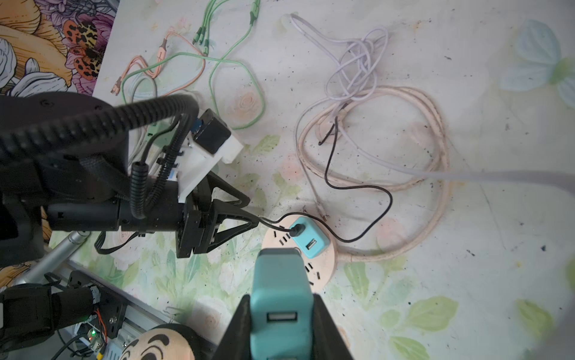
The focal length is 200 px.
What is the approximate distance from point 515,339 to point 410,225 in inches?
5.22

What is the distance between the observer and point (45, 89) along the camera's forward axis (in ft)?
1.76

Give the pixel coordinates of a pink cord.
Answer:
[443, 155]

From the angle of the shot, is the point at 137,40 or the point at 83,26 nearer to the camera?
the point at 137,40

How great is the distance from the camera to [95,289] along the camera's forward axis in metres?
0.42

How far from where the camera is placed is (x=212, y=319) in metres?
0.33

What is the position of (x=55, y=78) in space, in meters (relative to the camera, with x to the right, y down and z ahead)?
(-0.618, -0.289, 0.551)

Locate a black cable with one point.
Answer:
(358,187)

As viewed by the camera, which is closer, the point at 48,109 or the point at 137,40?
the point at 48,109

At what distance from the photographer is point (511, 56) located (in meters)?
0.24

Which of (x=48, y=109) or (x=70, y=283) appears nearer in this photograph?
(x=48, y=109)

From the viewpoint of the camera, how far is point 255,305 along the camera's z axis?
0.08 metres

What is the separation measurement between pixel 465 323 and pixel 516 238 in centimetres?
9.9

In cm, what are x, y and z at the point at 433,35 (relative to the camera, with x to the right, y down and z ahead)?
(20.4, -19.5, 27.1)

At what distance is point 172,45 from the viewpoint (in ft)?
1.56

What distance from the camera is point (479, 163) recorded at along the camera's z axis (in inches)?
9.12

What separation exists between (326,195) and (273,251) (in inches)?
7.46

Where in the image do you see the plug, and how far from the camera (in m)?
(281, 280), 0.085 m

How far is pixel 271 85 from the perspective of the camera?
1.164ft

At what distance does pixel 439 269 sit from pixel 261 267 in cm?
23.8
